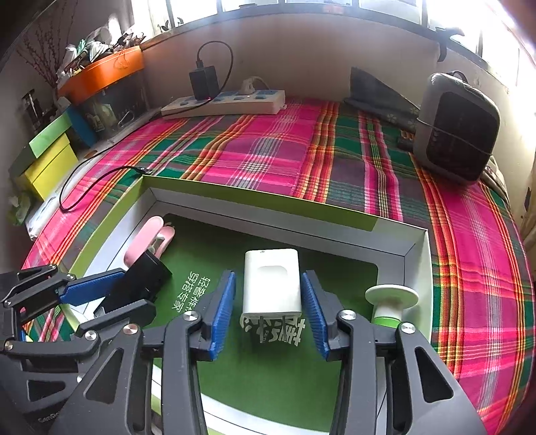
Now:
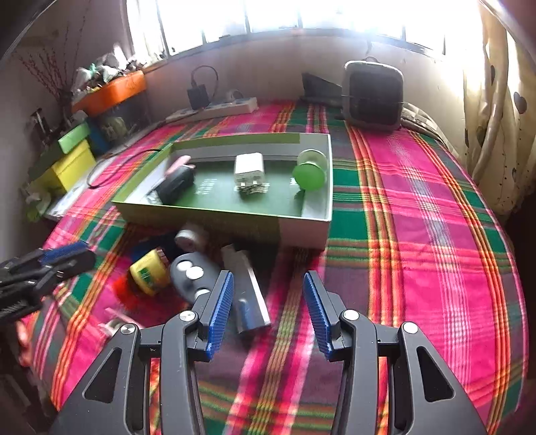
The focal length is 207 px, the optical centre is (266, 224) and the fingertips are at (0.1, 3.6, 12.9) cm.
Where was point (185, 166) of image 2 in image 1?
[151, 253]
